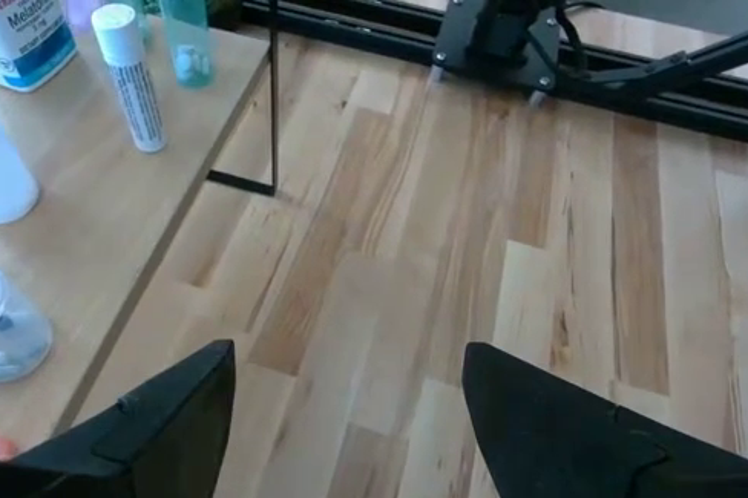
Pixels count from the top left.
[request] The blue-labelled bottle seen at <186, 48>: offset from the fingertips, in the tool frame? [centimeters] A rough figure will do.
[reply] 8 centimeters to the left / 8 centimeters up / 21 centimeters forward
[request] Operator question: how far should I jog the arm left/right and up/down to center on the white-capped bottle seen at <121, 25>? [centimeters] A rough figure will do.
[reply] 9 centimeters to the left / 9 centimeters up
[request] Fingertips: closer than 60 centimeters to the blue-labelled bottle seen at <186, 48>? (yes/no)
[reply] yes
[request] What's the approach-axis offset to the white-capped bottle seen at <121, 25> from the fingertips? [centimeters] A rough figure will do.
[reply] 13 centimeters
